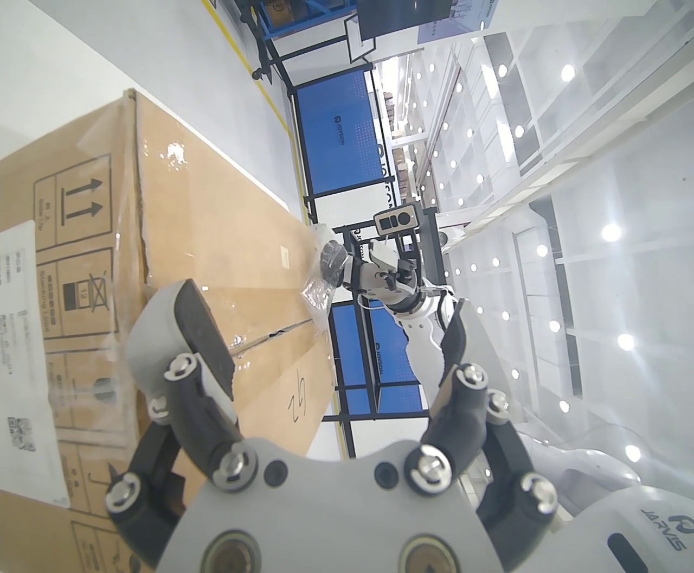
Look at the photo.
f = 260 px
depth at pixel (260, 293) (metres) = 0.19
depth at pixel (199, 94) (metres) = 1.47
depth at pixel (593, 330) (metres) = 3.85
depth at pixel (582, 326) (metres) = 3.95
depth at pixel (352, 441) (metres) = 3.24
